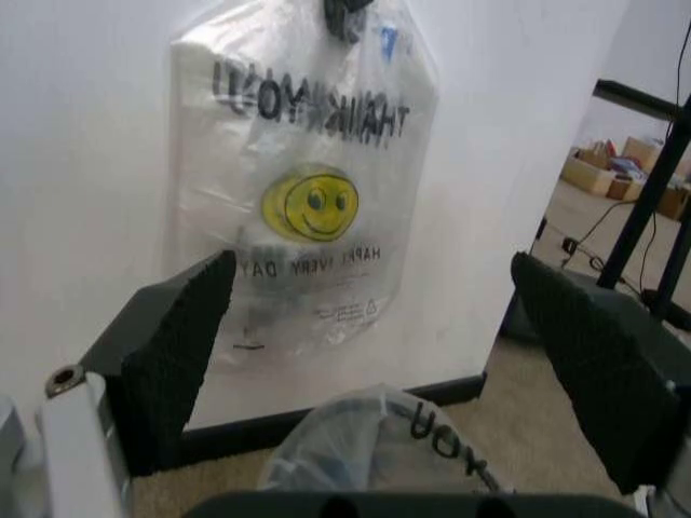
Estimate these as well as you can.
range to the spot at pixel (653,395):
7 cm.
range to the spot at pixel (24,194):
33 cm.
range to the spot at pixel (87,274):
38 cm.
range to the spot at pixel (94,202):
36 cm.
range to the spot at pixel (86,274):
38 cm.
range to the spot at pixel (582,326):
9 cm.
